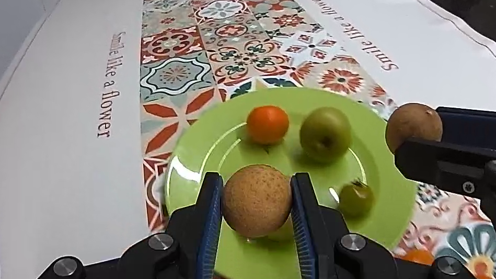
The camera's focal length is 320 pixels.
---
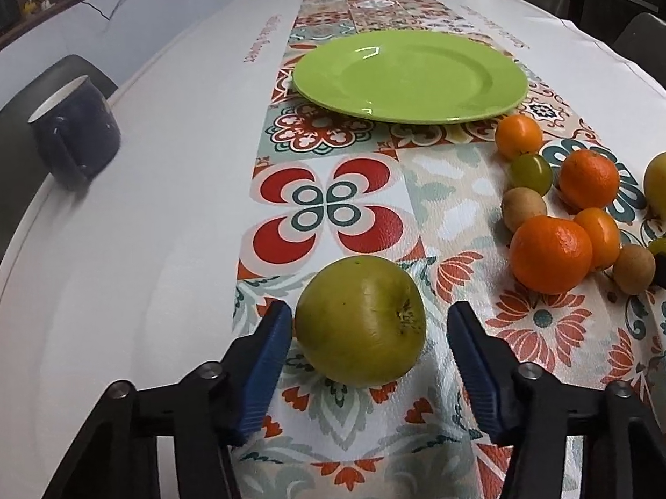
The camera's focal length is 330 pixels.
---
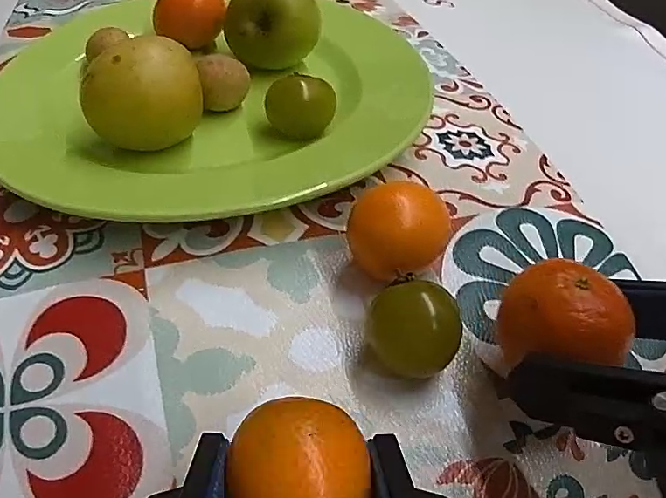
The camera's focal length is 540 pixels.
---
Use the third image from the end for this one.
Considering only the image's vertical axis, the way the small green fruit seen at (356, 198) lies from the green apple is down.
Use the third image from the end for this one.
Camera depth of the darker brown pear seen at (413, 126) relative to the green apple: closer.
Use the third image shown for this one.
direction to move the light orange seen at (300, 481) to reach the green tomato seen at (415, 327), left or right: right
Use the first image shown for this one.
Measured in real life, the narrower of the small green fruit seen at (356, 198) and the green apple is the small green fruit.
